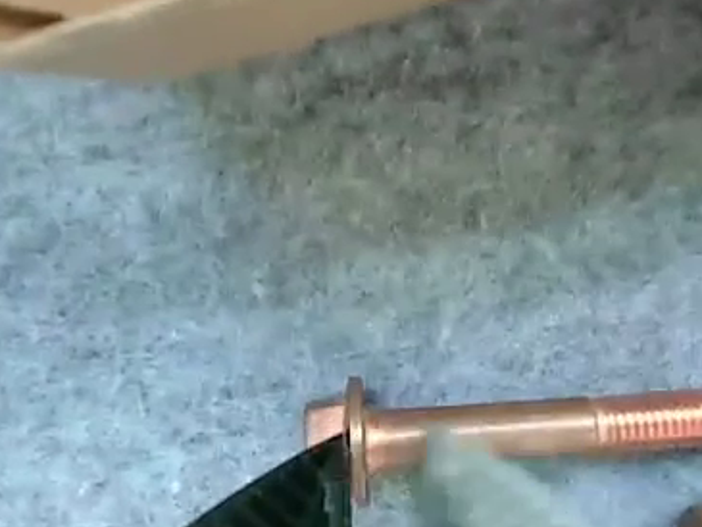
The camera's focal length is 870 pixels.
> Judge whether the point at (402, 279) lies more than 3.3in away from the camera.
Yep
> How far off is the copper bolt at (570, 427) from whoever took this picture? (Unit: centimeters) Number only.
13.2
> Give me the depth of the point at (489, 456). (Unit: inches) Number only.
4.8
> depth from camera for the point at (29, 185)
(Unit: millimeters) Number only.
140
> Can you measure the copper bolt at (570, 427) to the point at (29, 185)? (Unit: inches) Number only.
3.6
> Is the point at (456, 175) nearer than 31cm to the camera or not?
Yep
